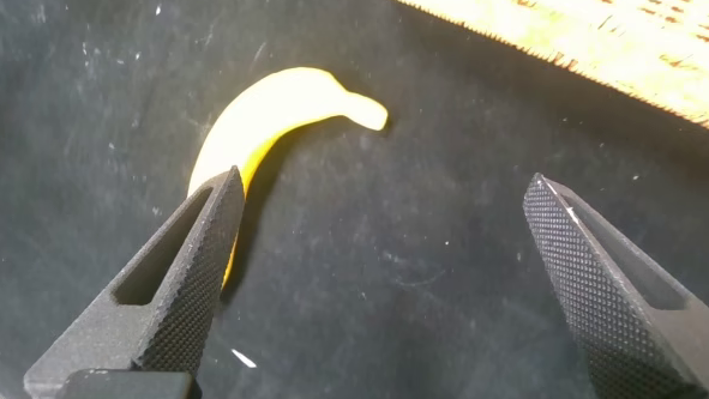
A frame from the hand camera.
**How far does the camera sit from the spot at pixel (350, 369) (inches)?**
About 10.1 in.

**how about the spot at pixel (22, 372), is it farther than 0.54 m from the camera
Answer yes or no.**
No.

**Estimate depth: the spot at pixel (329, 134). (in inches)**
About 10.0 in.

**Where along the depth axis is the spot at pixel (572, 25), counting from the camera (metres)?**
About 0.162 m.

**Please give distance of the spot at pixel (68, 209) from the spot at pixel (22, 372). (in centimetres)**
About 16.8 cm.

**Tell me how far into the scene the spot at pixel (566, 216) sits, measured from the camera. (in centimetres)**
About 10.5 cm.

